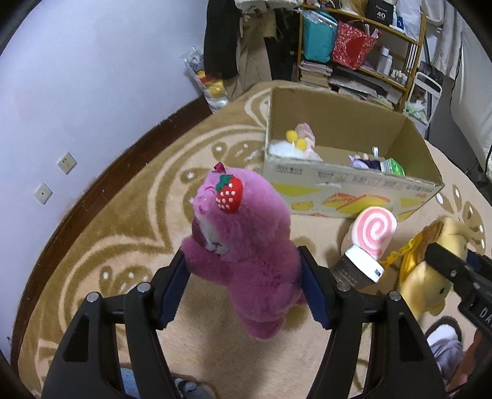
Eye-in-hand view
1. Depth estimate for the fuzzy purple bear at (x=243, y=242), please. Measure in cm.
The fuzzy purple bear at (x=243, y=242) sits about 9.2 centimetres away.
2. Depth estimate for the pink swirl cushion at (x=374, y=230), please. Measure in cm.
The pink swirl cushion at (x=374, y=230) sits about 18.1 centimetres away.
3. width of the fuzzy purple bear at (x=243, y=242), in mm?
I'd estimate 60 millimetres.
